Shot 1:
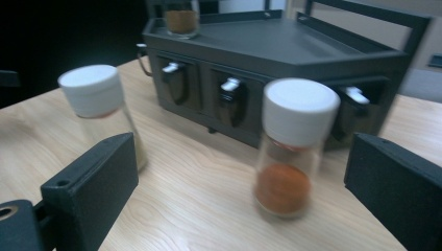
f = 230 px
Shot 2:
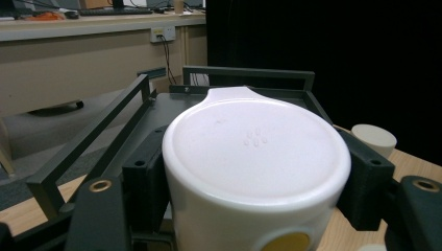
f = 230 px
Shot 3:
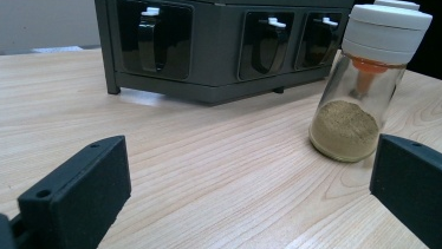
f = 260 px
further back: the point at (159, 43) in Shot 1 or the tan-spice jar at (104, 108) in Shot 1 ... the point at (159, 43) in Shot 1
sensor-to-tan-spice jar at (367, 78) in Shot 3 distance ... 9.3in
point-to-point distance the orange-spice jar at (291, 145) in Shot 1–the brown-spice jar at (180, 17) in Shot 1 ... 12.4in
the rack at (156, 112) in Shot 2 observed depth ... 14.2in
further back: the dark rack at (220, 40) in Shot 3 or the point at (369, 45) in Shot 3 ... the dark rack at (220, 40) in Shot 3
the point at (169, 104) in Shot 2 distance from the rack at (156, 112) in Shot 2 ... 1.2in
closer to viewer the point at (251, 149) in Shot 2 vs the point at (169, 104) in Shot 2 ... the point at (251, 149) in Shot 2
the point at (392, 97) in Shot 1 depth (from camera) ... 10.9in
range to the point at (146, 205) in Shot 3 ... 7.4in
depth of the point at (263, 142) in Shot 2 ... 2.9in
